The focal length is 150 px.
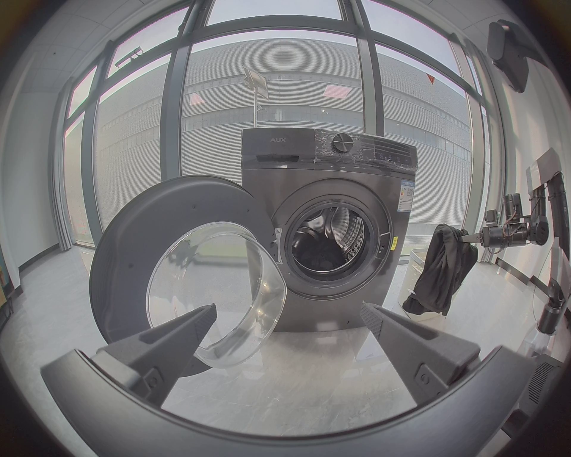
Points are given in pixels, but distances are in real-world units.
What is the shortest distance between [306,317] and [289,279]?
0.715ft

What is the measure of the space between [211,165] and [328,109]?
955 millimetres

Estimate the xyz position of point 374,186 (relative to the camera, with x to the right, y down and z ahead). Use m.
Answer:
(0.279, -0.132, 0.436)

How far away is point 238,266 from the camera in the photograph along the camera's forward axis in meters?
0.32

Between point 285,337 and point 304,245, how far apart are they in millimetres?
462

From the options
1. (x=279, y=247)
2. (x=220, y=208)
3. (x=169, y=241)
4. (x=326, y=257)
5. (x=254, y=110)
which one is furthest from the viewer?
(x=254, y=110)

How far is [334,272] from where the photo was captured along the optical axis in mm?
611

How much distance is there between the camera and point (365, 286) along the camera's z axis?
1.824 ft

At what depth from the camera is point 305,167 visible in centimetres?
42.2

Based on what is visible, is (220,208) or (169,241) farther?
(220,208)

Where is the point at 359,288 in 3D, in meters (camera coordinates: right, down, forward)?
(0.292, 0.240, 0.557)

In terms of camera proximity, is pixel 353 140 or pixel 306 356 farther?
pixel 306 356

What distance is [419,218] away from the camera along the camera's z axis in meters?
1.10

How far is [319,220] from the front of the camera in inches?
30.28

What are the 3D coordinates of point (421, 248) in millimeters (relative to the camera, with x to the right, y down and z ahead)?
(802, 124, 727)

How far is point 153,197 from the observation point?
0.17 metres

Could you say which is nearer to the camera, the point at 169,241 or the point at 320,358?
the point at 169,241

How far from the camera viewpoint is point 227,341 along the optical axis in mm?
299

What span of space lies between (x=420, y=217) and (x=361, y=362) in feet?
4.15

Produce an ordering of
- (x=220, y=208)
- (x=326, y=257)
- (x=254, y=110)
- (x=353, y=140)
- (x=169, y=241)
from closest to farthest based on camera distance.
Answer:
(x=169, y=241)
(x=220, y=208)
(x=353, y=140)
(x=326, y=257)
(x=254, y=110)

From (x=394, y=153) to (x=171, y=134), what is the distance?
135.8 centimetres

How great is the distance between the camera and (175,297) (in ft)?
0.70

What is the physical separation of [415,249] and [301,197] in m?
0.77
